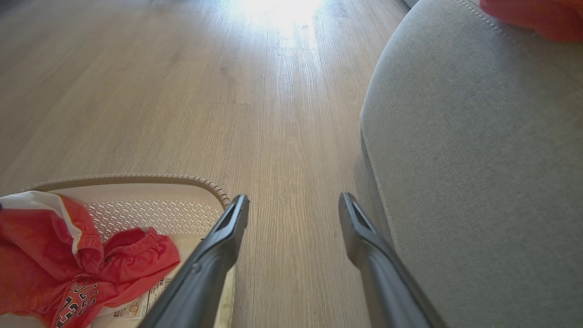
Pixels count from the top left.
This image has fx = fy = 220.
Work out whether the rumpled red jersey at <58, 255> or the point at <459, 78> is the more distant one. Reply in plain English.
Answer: The more distant is the rumpled red jersey at <58, 255>.
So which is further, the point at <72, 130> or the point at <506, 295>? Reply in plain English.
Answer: The farther one is the point at <72, 130>.
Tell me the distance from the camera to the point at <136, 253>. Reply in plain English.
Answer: Approximately 330 mm.
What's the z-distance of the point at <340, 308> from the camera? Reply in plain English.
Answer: Maybe 336 mm.
